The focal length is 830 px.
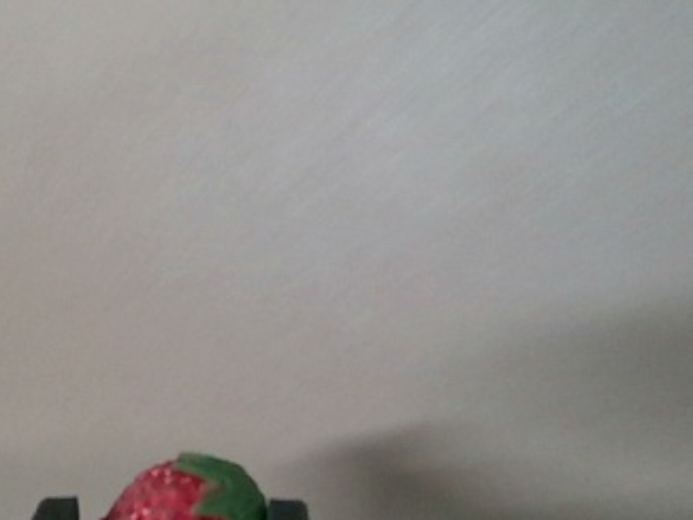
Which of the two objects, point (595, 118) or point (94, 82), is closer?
point (595, 118)

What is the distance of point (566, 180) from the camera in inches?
7.88

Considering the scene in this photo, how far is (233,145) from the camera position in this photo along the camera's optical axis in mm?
227

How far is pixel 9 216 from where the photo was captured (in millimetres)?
255

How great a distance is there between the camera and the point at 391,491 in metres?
0.219

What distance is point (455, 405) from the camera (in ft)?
0.697

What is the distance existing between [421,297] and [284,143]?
0.179 ft

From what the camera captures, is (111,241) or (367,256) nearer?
(367,256)

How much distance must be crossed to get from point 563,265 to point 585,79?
4.3 centimetres

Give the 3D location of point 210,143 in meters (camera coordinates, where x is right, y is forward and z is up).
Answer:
(-0.039, 0.229, 0.033)

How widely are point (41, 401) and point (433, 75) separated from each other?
0.158 meters

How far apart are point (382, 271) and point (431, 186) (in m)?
0.025

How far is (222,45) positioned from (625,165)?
0.108 metres

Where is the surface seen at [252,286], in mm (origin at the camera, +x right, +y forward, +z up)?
(-26, 228, -7)

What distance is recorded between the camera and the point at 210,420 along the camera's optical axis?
0.773ft

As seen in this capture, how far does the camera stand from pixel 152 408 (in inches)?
9.52

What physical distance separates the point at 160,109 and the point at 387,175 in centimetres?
7.0

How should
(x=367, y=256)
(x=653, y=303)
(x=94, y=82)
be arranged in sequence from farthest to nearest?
(x=94, y=82)
(x=367, y=256)
(x=653, y=303)

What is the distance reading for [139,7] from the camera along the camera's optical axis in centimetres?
23.4

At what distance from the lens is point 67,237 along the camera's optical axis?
24.8cm

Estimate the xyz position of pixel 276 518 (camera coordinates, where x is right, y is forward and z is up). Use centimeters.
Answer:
(-1.3, 14.8, -4.7)

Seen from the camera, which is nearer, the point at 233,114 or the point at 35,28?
the point at 233,114

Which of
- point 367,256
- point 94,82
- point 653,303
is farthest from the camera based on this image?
point 94,82
